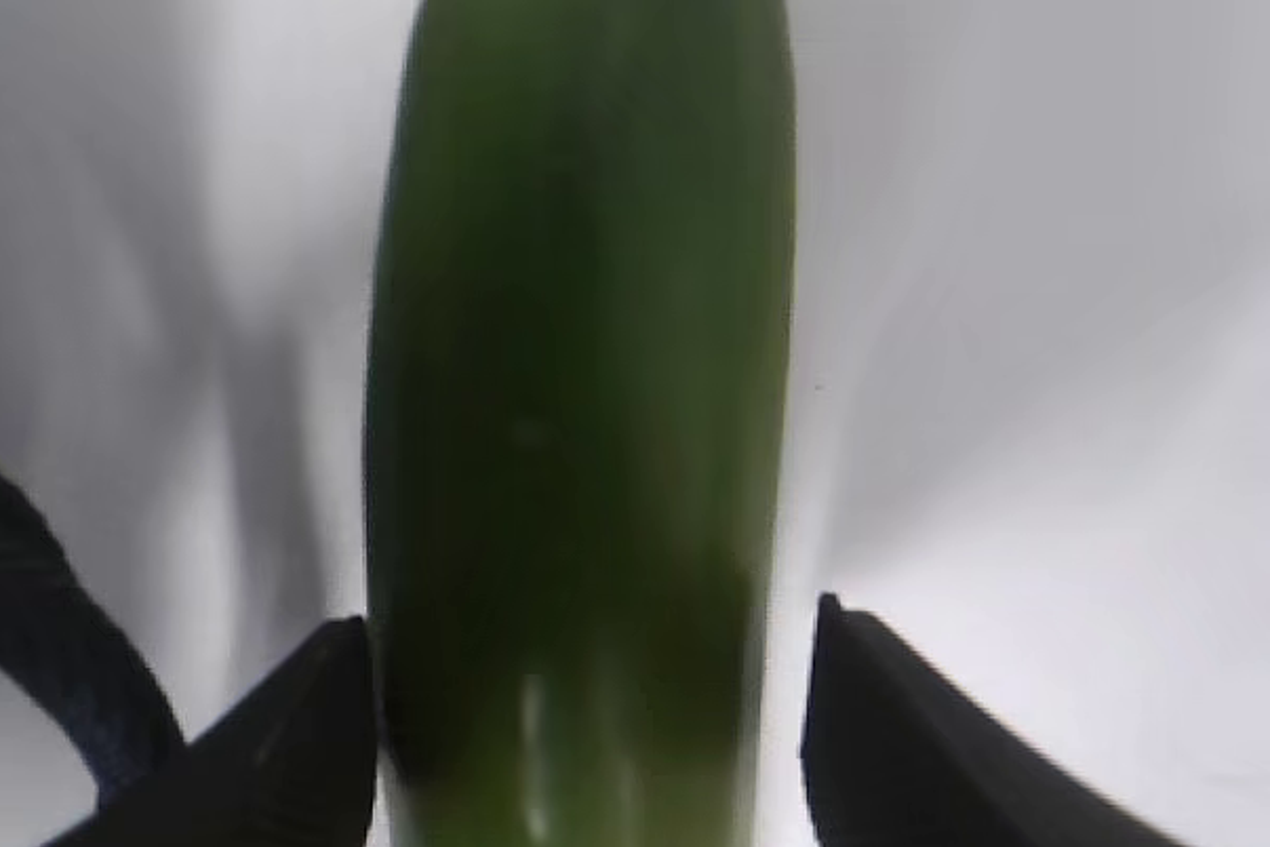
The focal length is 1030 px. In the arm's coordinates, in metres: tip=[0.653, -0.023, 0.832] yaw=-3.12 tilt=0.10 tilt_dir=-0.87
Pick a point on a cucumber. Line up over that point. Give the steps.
Cucumber: pixel (578, 422)
Where the gripper would land: (591, 684)
Error right in the picture ≈ -0.001 m
Error up in the picture ≈ 0.035 m
Picture right, in the arm's axes = (cos(yaw), sin(yaw)) = (cos(-3.12), sin(-3.12)) = (-1.000, -0.022)
Picture up, in the arm's axes = (-sin(yaw), cos(yaw)) = (0.022, -1.000)
Move = error right × picture right + error up × picture up = -0.001 × (-1.000, -0.022) + 0.035 × (0.022, -1.000) = (0.002, -0.035) m
Target = tip + move = (0.653, -0.023) + (0.002, -0.035) = (0.655, -0.058) m
Distance to move = √(0.002² + (-0.035)²) = 0.035 m
Already lined up (within 0.02 m)? 0.035 ≥ 0.02, so no
